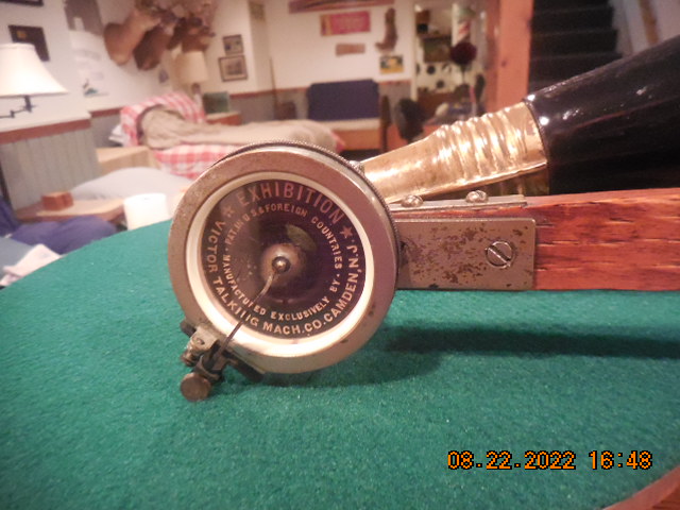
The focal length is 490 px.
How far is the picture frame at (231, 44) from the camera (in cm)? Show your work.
Edges: (222, 44), (243, 44)
Physical size ~ 27.6 cm
Apparent size = 243 - 222 = 21 px
Depth = focal length * physical size / apparent size = 490 * 27.6 / 21 = 644.0 cm
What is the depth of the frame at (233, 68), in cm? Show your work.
Edges: (218, 68), (247, 68)
Physical size ~ 37.9 cm
Apparent size = 247 - 218 = 29 px
Depth = focal length * physical size / apparent size = 490 * 37.9 / 29 = 640.4 cm
